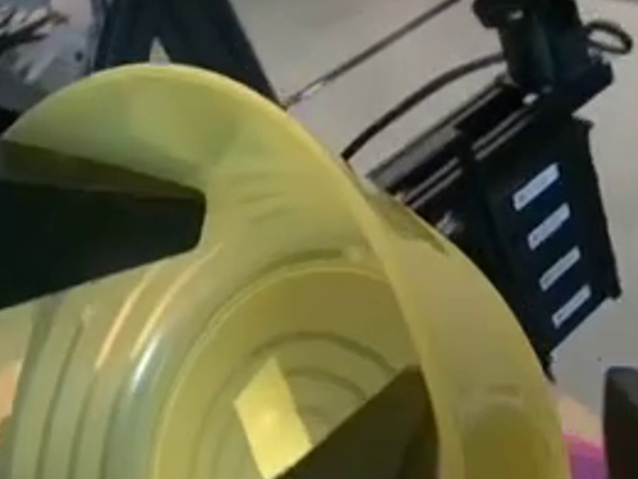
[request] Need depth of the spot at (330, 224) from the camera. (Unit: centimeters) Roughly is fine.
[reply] About 15 cm.
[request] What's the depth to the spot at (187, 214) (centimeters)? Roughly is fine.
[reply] About 15 cm.
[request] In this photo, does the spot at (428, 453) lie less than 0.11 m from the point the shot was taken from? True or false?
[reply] True.
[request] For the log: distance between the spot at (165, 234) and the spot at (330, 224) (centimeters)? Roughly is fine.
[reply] About 3 cm.
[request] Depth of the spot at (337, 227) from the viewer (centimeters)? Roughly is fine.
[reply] About 15 cm.
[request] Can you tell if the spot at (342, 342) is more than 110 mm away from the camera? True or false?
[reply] True.
